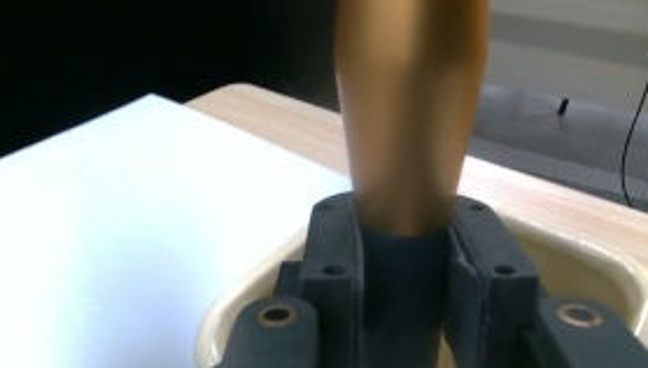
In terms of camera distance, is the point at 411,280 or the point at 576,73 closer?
the point at 411,280

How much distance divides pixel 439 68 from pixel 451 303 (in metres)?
0.04

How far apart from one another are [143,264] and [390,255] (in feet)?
0.81

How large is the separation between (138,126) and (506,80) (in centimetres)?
120.3

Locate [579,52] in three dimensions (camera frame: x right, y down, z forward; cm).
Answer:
(64.1, -33.0, 124.2)

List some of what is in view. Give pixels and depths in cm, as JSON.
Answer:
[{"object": "upright brush", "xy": [409, 101], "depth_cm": 7.7}]

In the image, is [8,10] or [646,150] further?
[646,150]

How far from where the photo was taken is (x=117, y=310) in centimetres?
27.3

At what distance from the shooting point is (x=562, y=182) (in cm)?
141.6

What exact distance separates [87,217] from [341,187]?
0.575 ft

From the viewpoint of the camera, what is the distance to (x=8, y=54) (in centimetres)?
83.2

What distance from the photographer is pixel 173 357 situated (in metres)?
0.24

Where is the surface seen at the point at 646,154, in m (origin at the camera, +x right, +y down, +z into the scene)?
(0.922, -0.084, 1.389)

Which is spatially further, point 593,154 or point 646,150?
point 593,154

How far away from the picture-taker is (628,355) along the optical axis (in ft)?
0.19

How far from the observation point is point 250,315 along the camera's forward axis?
0.229ft

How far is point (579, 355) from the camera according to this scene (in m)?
0.06

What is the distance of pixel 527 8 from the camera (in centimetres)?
128.2
